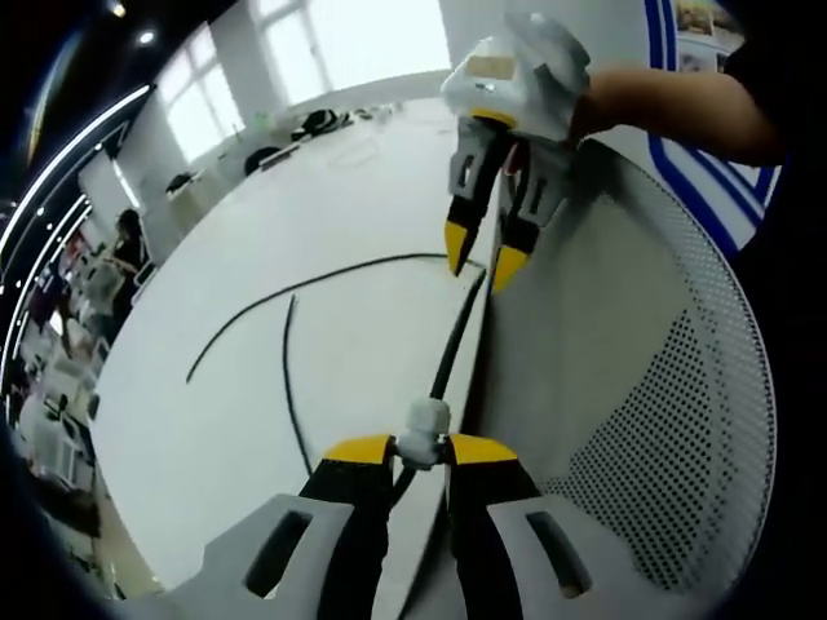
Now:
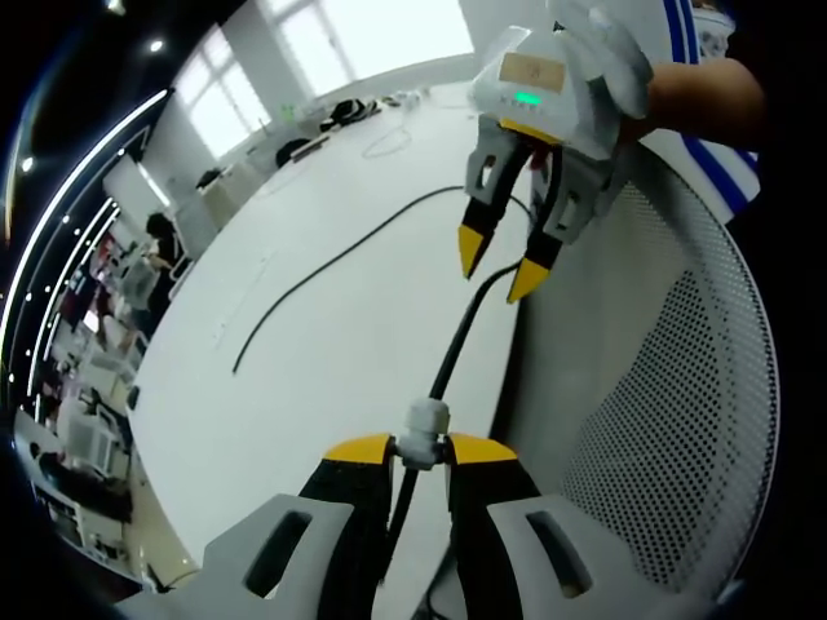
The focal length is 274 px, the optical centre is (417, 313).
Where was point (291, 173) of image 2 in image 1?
[260, 180]
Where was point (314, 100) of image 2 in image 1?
[288, 108]
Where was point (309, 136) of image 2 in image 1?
[279, 145]
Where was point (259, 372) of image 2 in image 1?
[220, 385]
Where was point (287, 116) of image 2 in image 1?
[260, 124]
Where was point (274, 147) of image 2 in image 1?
[244, 155]
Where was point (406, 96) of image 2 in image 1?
[379, 109]
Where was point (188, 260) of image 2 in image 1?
[152, 265]
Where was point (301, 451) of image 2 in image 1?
[265, 469]
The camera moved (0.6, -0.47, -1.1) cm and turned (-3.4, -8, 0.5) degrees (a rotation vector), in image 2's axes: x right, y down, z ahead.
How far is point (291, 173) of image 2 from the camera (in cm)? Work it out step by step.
Match in image 1: (260, 180)
Lens distortion: too large to triangulate
Depth ≈ 96.8 cm
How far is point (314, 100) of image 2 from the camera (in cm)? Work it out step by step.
Match in image 1: (288, 108)
Lens distortion: too large to triangulate
Depth ≈ 180.4 cm
